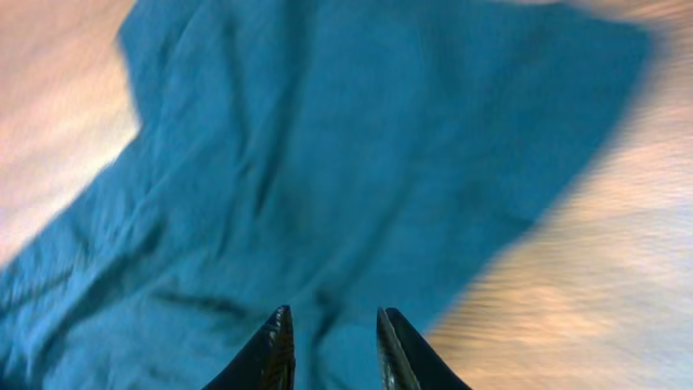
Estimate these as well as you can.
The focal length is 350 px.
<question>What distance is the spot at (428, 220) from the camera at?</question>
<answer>It's 0.187 m away.</answer>
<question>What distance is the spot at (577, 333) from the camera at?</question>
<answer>It's 0.161 m away.</answer>
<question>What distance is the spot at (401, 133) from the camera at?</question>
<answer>It's 0.194 m away.</answer>
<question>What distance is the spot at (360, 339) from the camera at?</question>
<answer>It's 0.198 m away.</answer>
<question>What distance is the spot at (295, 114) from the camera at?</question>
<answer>It's 0.218 m away.</answer>
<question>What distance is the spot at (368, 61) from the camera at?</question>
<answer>It's 0.203 m away.</answer>
